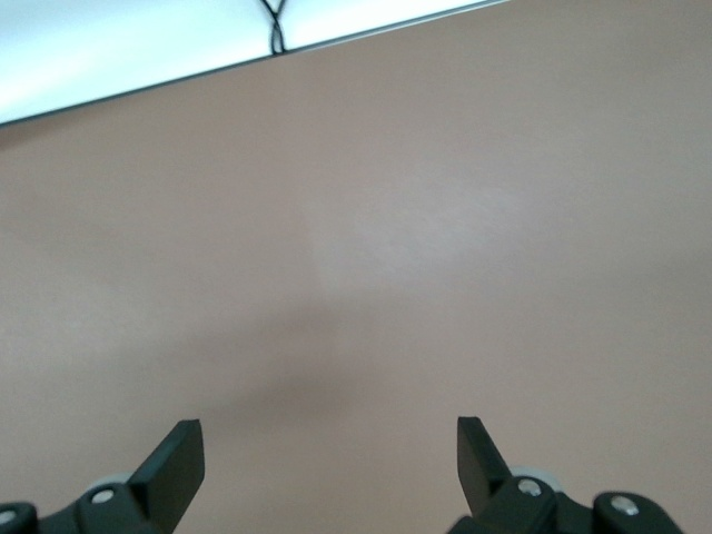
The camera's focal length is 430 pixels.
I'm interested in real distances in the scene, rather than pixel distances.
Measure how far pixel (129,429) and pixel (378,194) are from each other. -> 425 mm
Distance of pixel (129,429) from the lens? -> 532 mm
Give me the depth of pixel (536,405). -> 512 mm
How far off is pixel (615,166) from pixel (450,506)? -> 455 mm
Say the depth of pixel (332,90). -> 528 mm
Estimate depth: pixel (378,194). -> 524 mm
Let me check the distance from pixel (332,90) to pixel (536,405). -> 455 mm
